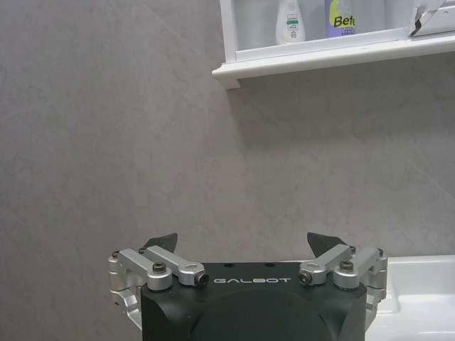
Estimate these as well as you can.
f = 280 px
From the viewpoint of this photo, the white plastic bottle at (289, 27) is 17.5 inches away.
